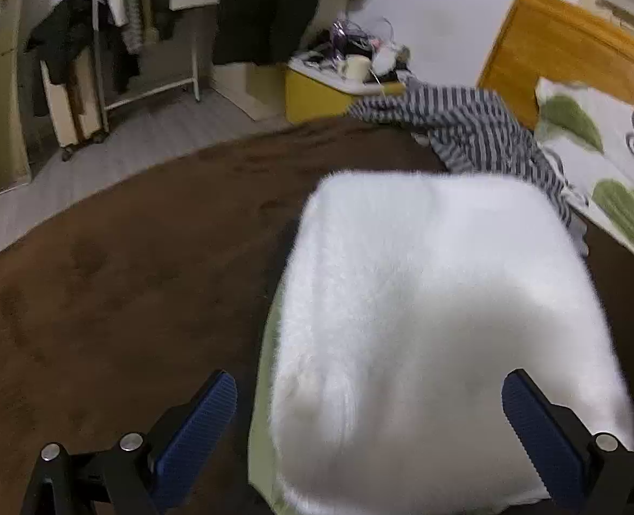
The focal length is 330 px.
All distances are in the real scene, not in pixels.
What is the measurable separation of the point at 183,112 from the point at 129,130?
31.8 cm

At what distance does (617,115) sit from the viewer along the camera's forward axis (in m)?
0.524

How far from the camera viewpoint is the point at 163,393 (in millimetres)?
267

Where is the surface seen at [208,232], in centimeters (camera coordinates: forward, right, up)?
(40.9, -14.1, 3.3)

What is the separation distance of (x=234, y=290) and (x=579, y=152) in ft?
2.797

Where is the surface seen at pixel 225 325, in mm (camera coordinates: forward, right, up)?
(324, -96, -68)

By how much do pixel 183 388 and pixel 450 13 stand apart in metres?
1.434

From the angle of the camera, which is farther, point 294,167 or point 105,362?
point 294,167

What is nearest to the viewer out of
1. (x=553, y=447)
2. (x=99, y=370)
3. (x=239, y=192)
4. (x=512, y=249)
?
(x=553, y=447)

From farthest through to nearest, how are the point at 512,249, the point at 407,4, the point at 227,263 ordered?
the point at 407,4, the point at 227,263, the point at 512,249

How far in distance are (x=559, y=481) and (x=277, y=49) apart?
5.045 ft

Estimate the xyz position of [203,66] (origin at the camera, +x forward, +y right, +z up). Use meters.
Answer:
(1.658, -0.716, 1.138)

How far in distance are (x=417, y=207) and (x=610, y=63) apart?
0.913 metres

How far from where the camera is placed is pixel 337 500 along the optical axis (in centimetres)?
13.6

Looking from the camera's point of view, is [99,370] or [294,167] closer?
[99,370]

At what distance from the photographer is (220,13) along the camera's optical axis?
102.5cm

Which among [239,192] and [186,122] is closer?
[239,192]

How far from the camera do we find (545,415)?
0.222 ft

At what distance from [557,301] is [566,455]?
6.03 inches

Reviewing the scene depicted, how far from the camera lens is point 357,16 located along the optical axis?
52.24 inches

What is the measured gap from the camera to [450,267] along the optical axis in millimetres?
205

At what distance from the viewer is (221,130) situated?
147.6cm

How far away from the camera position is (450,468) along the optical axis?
129mm
